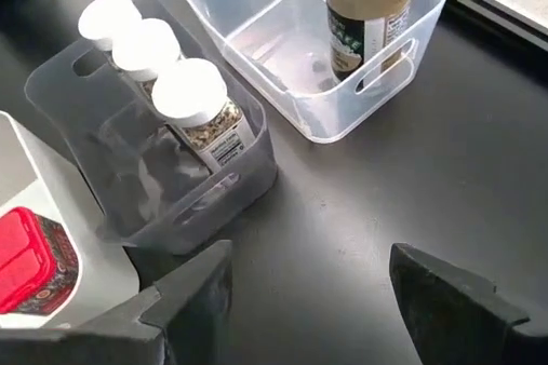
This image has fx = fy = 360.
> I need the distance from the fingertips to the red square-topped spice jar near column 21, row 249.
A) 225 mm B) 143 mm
A
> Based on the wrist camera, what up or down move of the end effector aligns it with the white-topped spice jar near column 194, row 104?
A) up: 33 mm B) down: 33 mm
A
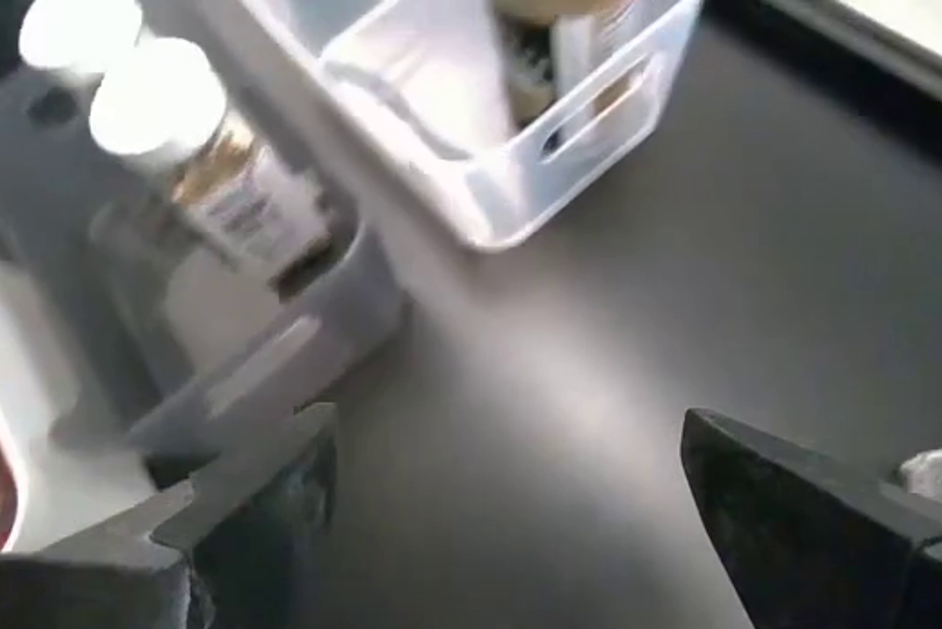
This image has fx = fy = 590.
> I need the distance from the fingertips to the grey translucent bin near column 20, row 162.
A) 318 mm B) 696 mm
A
